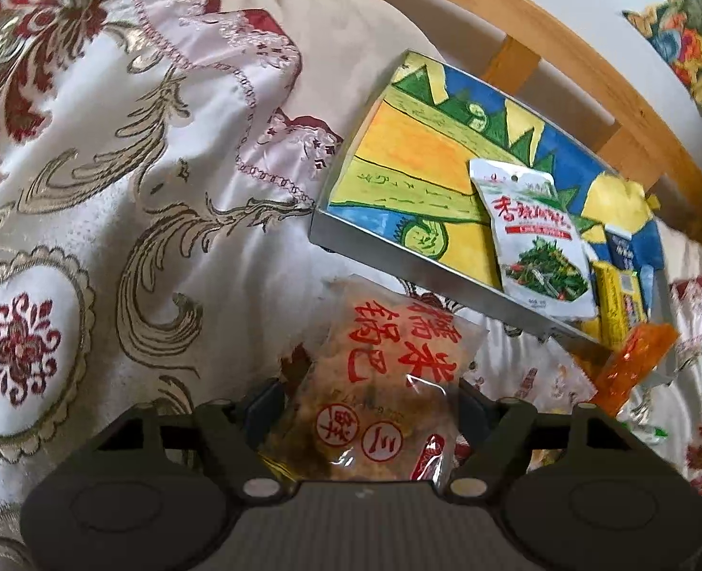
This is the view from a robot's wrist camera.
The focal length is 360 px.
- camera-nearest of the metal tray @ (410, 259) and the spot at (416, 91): The metal tray @ (410, 259)
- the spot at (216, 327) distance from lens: 16 centimeters
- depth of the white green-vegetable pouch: 25 centimeters
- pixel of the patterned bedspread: (125, 208)
